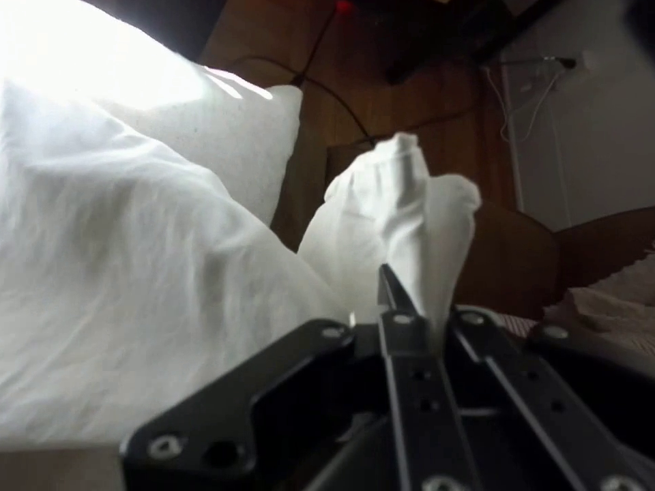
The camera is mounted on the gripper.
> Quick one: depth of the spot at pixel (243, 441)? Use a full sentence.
Seen from the camera, the spot at pixel (243, 441) lies at a depth of 8.7 cm.
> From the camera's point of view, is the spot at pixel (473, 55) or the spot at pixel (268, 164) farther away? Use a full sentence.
Looking at the spot at pixel (268, 164) and the spot at pixel (473, 55), the one further back is the spot at pixel (473, 55).
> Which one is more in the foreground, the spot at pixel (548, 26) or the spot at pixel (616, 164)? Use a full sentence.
Weighing the spot at pixel (548, 26) against the spot at pixel (616, 164) for camera distance, the nearer is the spot at pixel (616, 164).
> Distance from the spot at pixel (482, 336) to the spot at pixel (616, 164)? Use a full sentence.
The spot at pixel (482, 336) lies at a distance from the spot at pixel (616, 164) of about 165.7 cm.
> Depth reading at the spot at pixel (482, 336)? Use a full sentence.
The camera is separated from the spot at pixel (482, 336) by 12.1 cm.
